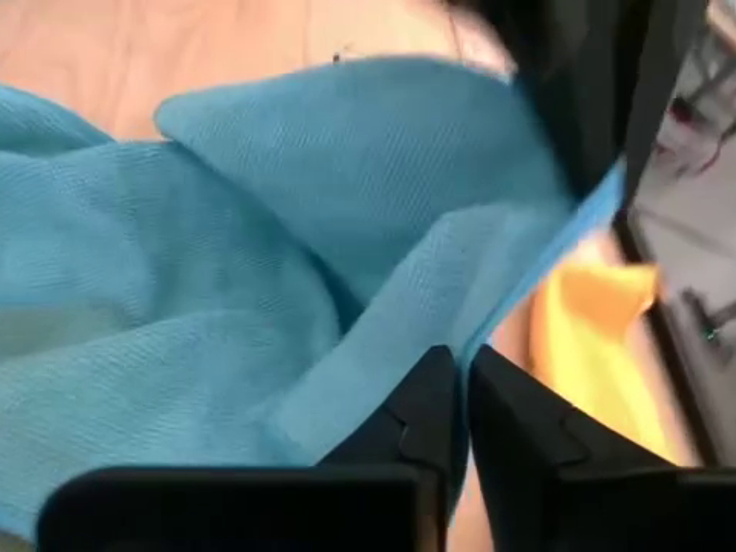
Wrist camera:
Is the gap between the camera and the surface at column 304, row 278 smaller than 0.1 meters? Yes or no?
no
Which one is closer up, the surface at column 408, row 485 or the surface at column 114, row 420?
The surface at column 408, row 485 is nearer the lens.
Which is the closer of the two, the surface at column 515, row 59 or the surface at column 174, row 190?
The surface at column 515, row 59 is closer to the camera.
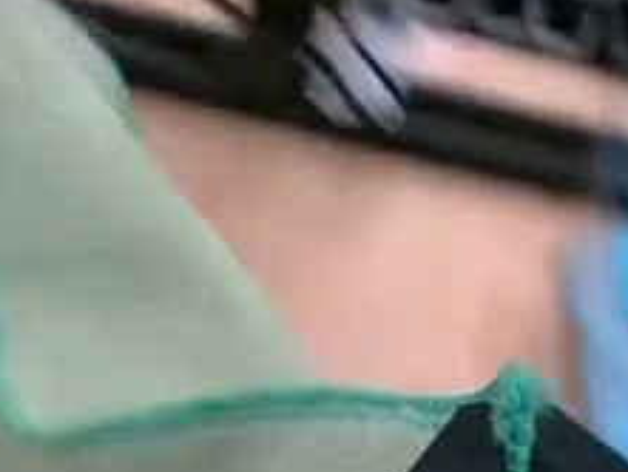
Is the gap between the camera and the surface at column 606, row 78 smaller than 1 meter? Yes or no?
yes
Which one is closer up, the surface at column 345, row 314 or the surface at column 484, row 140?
The surface at column 345, row 314 is nearer the lens.
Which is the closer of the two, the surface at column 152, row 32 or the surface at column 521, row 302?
The surface at column 521, row 302 is closer to the camera.
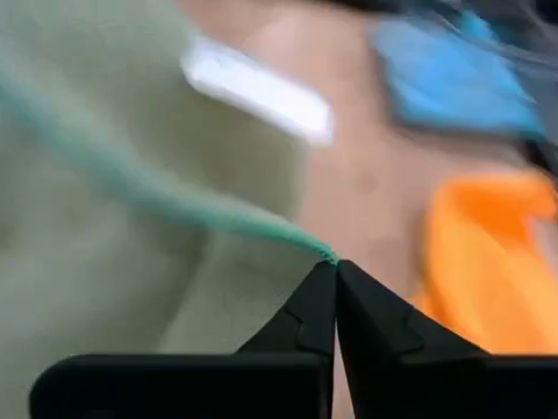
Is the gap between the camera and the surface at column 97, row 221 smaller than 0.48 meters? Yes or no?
yes
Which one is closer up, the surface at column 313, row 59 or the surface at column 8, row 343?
The surface at column 8, row 343 is nearer the lens.
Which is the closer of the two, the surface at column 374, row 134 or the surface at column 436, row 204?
The surface at column 436, row 204 is closer to the camera.
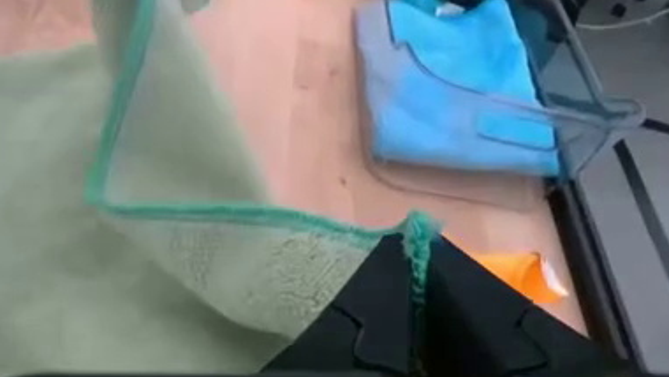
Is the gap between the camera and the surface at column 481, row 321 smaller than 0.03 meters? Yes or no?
no
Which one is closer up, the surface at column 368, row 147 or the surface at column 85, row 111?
The surface at column 85, row 111 is nearer the lens.
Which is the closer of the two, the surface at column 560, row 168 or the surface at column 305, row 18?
The surface at column 560, row 168 is closer to the camera.
